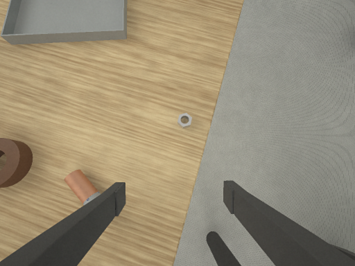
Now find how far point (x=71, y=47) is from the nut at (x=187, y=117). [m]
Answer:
0.237 m
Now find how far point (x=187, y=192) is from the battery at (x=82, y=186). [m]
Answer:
0.133 m
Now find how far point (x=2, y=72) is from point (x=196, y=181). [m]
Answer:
1.031 m
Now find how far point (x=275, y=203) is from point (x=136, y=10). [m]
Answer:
1.281 m
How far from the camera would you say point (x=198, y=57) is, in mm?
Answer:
266 mm
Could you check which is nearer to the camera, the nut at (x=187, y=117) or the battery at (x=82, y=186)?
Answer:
the battery
